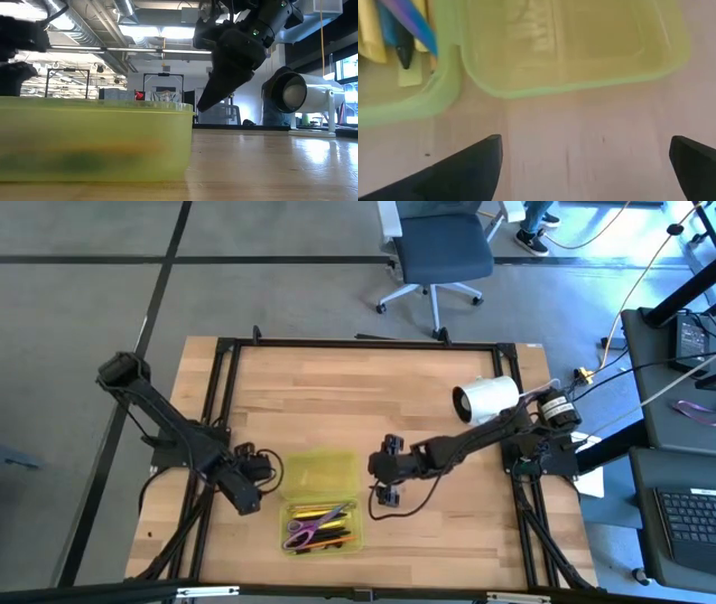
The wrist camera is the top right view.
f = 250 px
Left or right of the gripper: the school supplies at (364, 19)? Left
How far are the pincers' tips from the empty lid at (564, 33)? 10 centimetres
how far forward along the approach axis is the school supplies at (364, 19) relative to the finger tips 7 centimetres
Find the gripper-frame vertical offset from the pointing axis to the school supplies at (364, 19). 5 centimetres up
